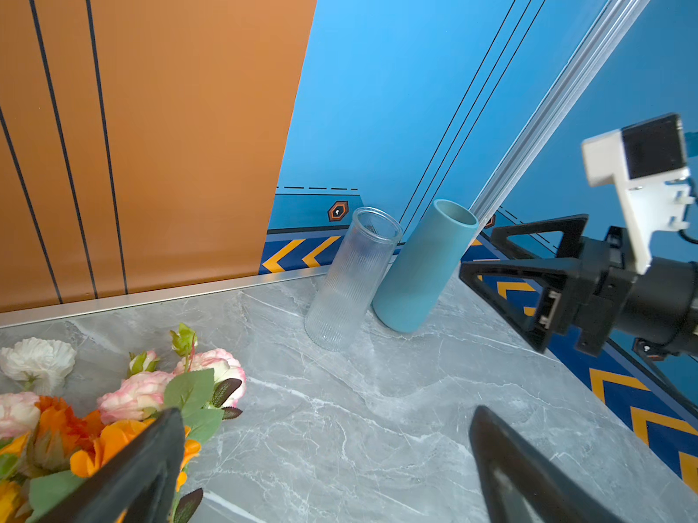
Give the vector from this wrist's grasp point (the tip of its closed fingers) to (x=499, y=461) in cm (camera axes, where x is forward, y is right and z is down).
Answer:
(-1.1, 4.8, 0.2)

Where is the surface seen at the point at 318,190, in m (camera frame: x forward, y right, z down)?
(0.485, -0.054, -0.112)

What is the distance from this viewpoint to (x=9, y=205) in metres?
0.273

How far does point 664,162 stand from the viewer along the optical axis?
0.629 feet

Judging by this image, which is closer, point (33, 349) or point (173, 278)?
point (33, 349)

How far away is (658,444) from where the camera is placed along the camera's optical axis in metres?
0.611

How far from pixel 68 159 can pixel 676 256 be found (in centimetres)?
91.9

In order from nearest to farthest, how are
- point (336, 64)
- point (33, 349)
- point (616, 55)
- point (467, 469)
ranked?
point (33, 349)
point (336, 64)
point (467, 469)
point (616, 55)

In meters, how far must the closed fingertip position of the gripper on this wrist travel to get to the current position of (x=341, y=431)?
0.317

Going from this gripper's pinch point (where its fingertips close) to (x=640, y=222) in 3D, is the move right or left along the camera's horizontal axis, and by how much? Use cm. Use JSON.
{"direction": "right", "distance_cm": 19.9}

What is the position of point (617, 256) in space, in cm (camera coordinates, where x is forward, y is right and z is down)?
(21.6, 18.4, -0.3)

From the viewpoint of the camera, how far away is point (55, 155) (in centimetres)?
26.8

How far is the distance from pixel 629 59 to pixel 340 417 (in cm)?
78.5

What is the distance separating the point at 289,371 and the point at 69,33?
0.396m

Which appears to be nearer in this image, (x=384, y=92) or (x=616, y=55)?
(x=384, y=92)

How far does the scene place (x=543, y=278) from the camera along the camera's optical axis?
21.2 centimetres

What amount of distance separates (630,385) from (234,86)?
34.06 inches

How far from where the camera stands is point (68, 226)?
1.031 feet

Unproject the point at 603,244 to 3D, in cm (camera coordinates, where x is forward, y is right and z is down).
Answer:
(23.2, 18.8, -1.2)

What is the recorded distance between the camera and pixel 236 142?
0.360m

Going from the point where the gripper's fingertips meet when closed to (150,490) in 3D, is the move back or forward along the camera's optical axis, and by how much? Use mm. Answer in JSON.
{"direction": "back", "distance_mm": 18}

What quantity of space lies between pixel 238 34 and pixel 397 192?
38.9cm

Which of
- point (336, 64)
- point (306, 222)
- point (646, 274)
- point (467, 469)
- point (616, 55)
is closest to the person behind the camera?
point (646, 274)

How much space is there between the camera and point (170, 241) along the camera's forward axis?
398 mm

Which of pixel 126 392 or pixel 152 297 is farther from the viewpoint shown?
pixel 152 297

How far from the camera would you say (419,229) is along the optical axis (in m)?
0.454

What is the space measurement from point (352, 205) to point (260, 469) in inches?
15.99
